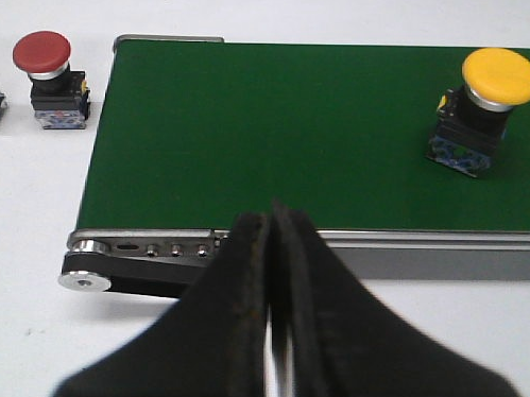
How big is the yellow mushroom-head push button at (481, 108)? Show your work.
Real size: about 7.6 cm
Endpoints: (449, 166), (514, 52)
Size in pixels = sqrt((514 - 449)^2 + (166 - 52)^2) = 131 px
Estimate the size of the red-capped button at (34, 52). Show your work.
Real size: about 3.7 cm
Endpoints: (13, 52), (69, 52)
Size in pixels = 69 - 13 = 56 px
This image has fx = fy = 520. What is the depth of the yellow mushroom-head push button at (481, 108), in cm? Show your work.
Distance from the camera = focal length * real size / size in pixels = 520 * 7.6 / 131 = 30.2 cm
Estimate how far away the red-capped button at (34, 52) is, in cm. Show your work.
Distance from the camera = focal length * real size / size in pixels = 520 * 3.7 / 56 = 34.4 cm
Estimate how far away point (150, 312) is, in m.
0.332
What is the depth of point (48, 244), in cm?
35.6
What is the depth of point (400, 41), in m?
0.491
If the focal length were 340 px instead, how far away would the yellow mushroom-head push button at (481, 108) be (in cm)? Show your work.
Distance from the camera = focal length * real size / size in pixels = 340 * 7.6 / 131 = 19.7 cm
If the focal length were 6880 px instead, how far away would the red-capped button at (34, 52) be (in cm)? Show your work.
Distance from the camera = focal length * real size / size in pixels = 6880 * 3.7 / 56 = 454.6 cm
